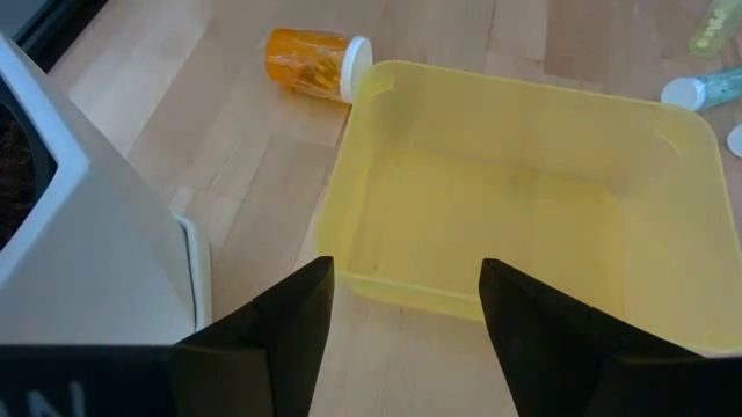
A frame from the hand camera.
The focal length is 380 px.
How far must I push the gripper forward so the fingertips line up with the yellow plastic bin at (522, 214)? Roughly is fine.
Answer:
Close to 13 cm.
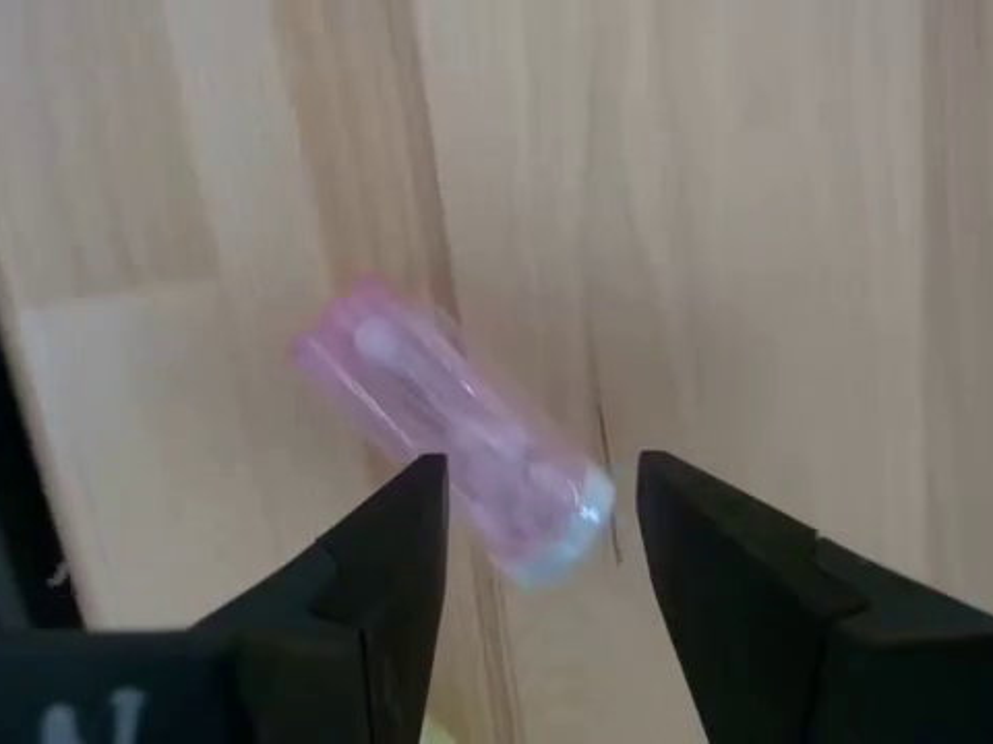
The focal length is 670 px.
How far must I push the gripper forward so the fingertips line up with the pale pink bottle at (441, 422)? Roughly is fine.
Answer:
Close to 2 cm.
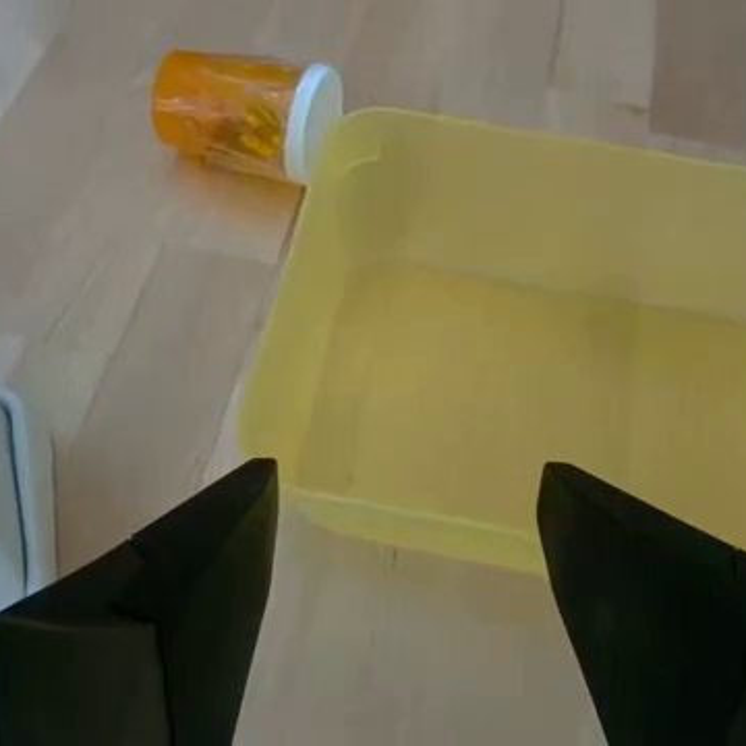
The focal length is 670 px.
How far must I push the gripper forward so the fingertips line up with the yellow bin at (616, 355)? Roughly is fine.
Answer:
Close to 14 cm.
